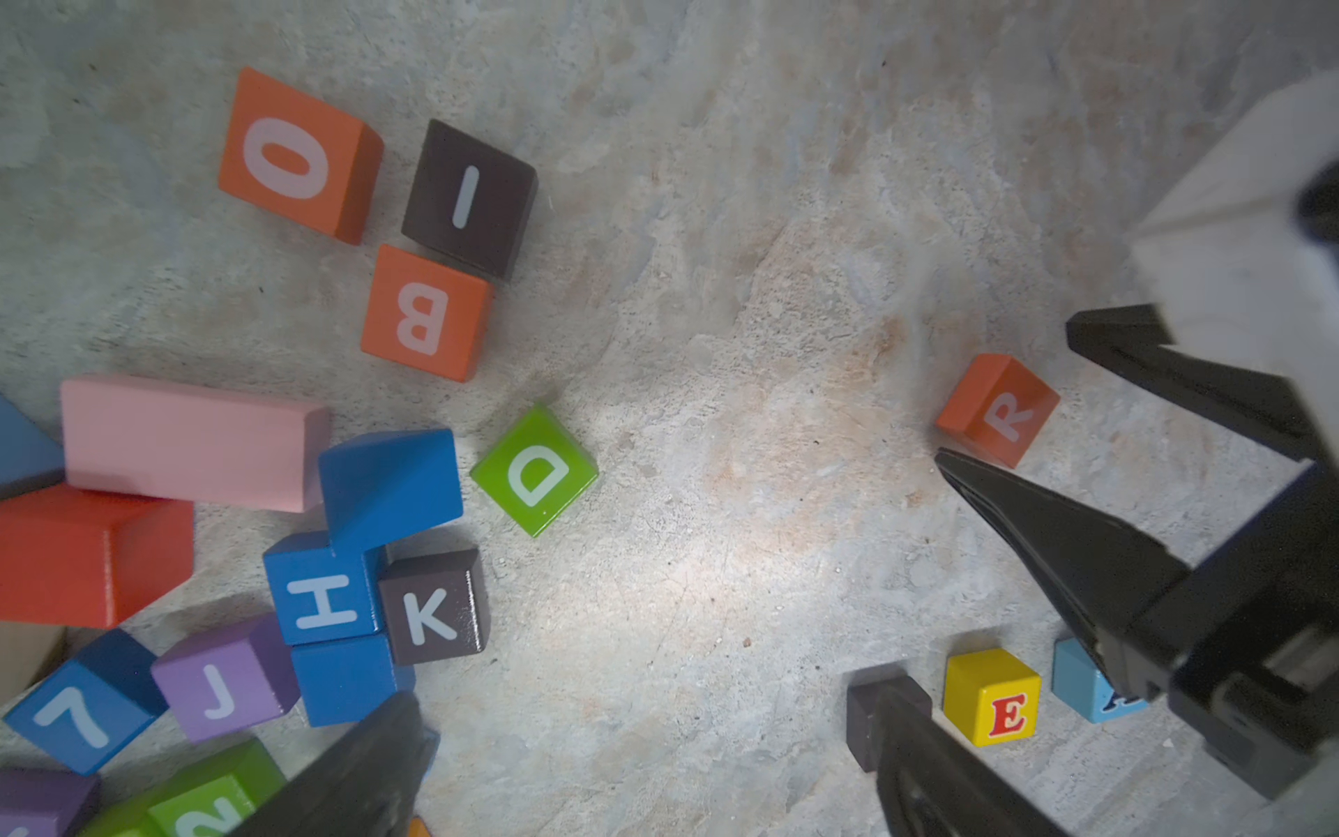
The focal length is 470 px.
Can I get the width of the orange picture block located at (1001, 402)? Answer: approximately 3.4cm
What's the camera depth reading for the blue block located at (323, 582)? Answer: approximately 14.4cm
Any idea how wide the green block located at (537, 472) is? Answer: approximately 3.0cm
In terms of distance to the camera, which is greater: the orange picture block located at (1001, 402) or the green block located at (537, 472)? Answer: the orange picture block
